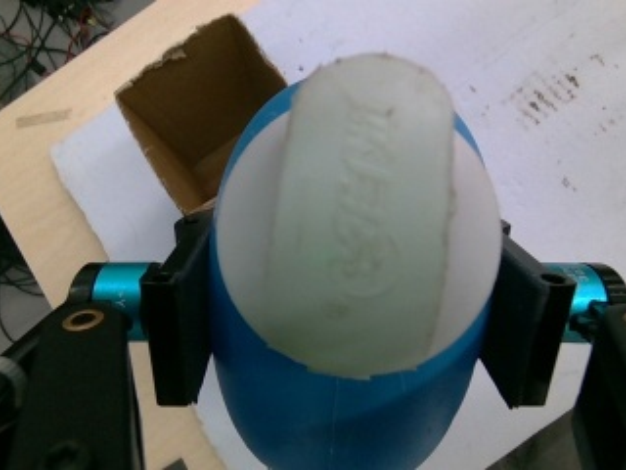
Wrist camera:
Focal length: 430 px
Where in the image can you see a white cap?
358,210
